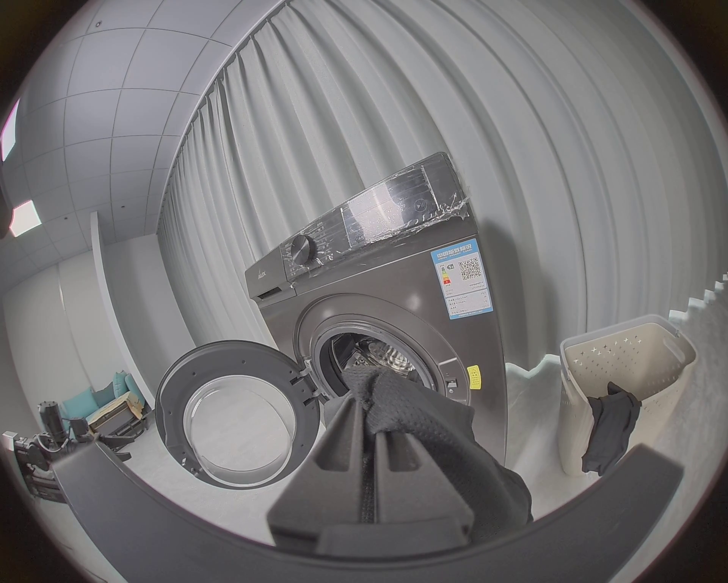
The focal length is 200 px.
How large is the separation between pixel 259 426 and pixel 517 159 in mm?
1204

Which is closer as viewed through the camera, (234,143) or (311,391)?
(311,391)

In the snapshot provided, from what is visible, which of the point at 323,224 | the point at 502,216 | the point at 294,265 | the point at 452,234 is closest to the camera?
the point at 452,234

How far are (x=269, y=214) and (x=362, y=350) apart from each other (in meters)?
0.947

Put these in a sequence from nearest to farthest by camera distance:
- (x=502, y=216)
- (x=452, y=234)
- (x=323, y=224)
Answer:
(x=452, y=234) < (x=323, y=224) < (x=502, y=216)

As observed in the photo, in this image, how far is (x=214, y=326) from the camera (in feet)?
6.711

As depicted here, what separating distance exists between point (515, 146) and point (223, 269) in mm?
2121

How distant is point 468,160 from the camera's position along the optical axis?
1.988ft

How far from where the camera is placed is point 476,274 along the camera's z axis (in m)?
0.252

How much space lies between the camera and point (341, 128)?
76.8cm

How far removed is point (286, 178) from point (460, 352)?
1.182m

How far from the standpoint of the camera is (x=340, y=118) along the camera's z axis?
2.447ft

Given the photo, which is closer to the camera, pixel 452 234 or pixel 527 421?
pixel 452 234

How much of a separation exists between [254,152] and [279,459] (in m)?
1.574

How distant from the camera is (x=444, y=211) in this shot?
237 millimetres

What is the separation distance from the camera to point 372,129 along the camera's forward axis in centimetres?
70.7

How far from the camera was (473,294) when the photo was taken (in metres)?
0.263

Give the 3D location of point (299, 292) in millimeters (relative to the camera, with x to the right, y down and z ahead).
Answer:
(-145, 1, 428)

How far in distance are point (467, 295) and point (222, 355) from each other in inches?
20.93

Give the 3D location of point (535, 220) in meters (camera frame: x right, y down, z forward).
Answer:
(0.645, -0.268, 0.577)

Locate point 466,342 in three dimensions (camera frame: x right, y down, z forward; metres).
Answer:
(0.163, 0.082, 0.290)

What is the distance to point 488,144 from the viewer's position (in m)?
0.546

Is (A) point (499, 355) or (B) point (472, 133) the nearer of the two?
(A) point (499, 355)
